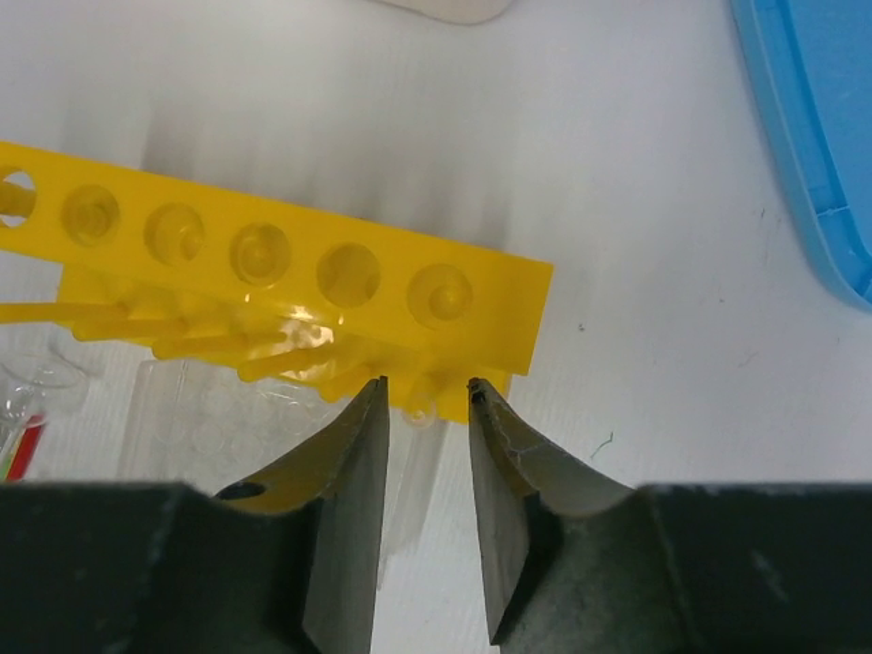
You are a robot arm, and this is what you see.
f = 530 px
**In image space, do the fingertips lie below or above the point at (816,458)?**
above

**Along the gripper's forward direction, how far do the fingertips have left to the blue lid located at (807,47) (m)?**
0.18

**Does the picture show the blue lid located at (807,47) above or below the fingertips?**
above

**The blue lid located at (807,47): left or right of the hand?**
right

